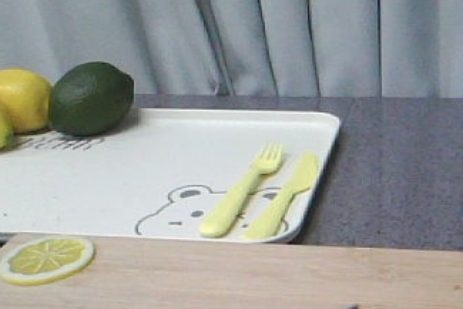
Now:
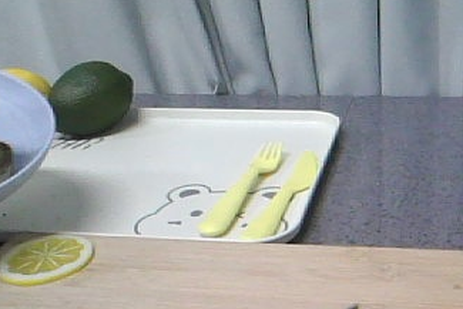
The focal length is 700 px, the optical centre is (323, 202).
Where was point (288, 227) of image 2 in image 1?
[288, 227]
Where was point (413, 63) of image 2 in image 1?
[414, 64]
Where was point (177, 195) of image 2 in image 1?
[178, 196]
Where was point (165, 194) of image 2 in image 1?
[166, 194]
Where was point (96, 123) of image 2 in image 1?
[97, 123]
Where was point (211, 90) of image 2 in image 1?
[212, 91]
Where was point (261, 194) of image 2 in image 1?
[262, 195]
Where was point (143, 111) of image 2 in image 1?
[143, 112]
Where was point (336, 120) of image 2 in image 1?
[337, 121]
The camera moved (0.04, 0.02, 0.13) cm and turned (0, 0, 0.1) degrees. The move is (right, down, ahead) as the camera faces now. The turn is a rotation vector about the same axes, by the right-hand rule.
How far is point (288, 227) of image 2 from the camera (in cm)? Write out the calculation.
Match in image 1: (288, 227)
Lens distortion: small
With the camera's turn undone = (288, 227) rotated by (0, 0, -0.1) degrees = (288, 227)
Disparity in x = 288 - 288 = 0 px, too small to triangulate
Estimated depth ~ 50.2 cm
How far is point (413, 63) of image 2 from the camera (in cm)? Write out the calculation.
Match in image 1: (414, 64)
Lens distortion: small
With the camera's turn undone = (414, 64) rotated by (0, 0, -0.1) degrees = (414, 64)
Disparity in x = 414 - 413 = 1 px, too small to triangulate
Estimated depth ~ 75.5 cm
